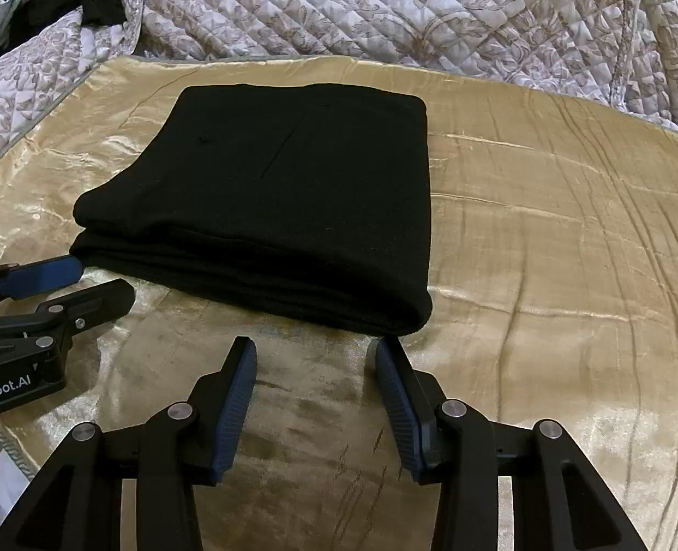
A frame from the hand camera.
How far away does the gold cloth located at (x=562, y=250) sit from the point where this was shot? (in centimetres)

The photo places the gold cloth located at (x=562, y=250) at a depth of 14.7 cm.

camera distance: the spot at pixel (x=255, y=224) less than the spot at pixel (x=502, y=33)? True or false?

True.

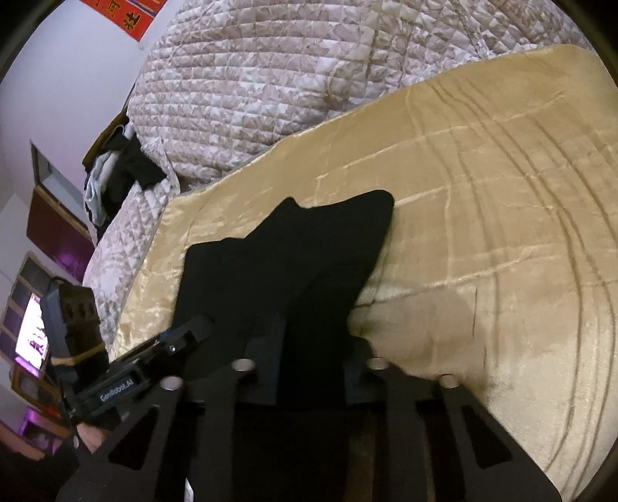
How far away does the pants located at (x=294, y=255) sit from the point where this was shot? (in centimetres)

The photo places the pants located at (x=294, y=255) at a depth of 17.1 cm.

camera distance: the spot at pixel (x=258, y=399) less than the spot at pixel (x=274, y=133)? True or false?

True.

